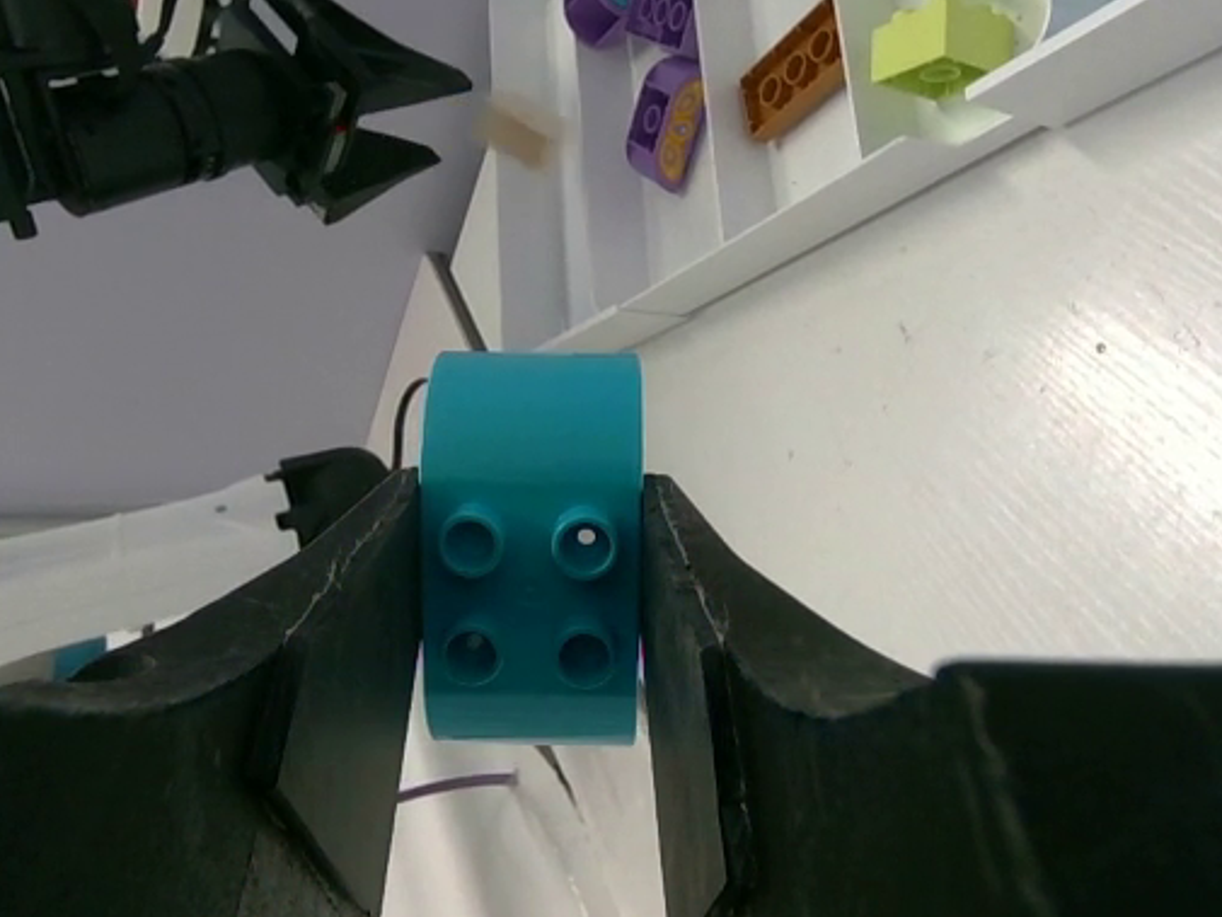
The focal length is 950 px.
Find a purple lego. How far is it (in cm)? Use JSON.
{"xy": [671, 110], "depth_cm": 45.0}
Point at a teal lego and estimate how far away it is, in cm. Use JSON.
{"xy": [531, 456], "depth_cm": 13.2}
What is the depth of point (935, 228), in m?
0.34
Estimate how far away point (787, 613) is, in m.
0.09
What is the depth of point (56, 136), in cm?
39.4
